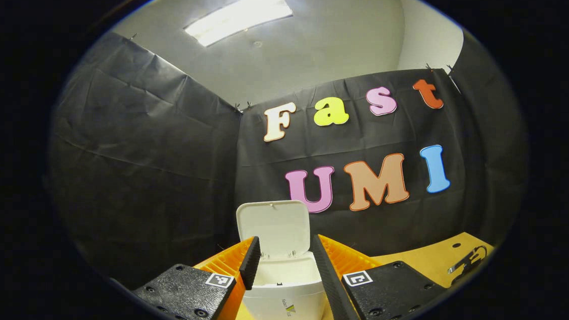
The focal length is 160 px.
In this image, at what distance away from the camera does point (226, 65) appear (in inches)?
65.21

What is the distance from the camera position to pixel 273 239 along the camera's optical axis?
1.263 feet

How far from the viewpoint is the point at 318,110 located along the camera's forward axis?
3.250 ft

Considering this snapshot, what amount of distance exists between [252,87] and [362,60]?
1590 mm

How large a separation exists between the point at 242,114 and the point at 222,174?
62.2cm

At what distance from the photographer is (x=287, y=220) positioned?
0.397 m

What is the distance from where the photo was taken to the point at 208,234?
73.4 centimetres

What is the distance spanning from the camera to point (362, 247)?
723 mm

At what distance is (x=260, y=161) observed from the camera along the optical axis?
1118mm

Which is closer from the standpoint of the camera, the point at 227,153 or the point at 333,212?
the point at 333,212

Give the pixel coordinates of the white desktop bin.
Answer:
(286, 298)

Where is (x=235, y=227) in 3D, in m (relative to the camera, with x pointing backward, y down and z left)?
(-0.992, 0.539, 0.341)

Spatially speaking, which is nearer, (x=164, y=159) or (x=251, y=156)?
(x=164, y=159)

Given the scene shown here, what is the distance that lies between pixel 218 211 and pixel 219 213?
1.3 centimetres

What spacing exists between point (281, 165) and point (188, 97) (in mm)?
765

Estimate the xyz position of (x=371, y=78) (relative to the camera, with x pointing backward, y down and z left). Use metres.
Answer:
(-0.819, -0.621, -0.583)

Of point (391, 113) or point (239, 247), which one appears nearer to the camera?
point (239, 247)

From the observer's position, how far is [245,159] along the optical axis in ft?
3.704
